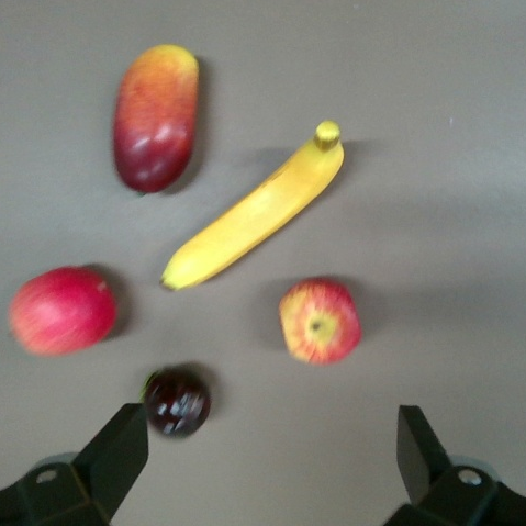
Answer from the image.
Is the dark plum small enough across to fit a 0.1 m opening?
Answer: yes
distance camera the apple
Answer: That's 0.340 m.
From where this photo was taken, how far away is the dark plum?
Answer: Close to 0.366 m.
